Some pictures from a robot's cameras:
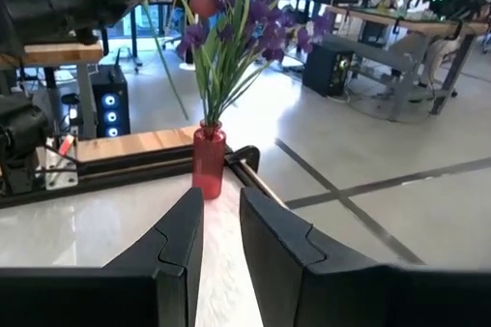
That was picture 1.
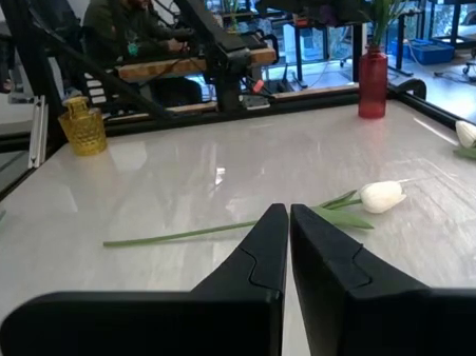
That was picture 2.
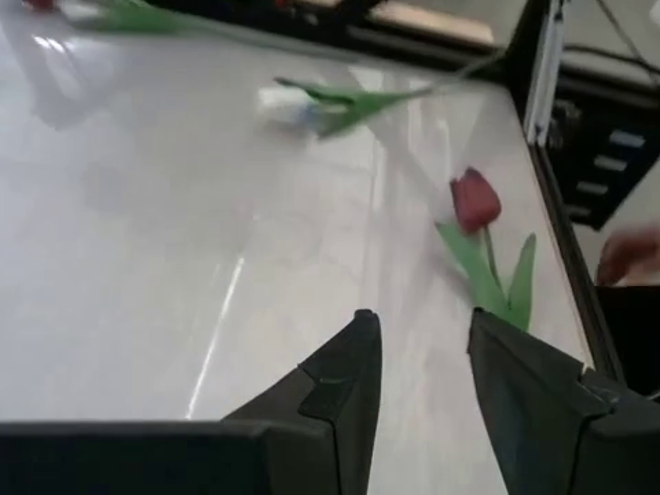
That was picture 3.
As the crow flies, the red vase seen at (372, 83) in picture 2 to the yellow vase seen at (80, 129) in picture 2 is 21.3 in.
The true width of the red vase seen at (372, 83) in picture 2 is 2.0 in.
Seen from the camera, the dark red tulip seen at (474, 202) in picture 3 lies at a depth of 13.1 in.
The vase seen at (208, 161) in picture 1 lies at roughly 19.2 in from the camera.
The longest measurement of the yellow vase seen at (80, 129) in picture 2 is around 4.3 in.
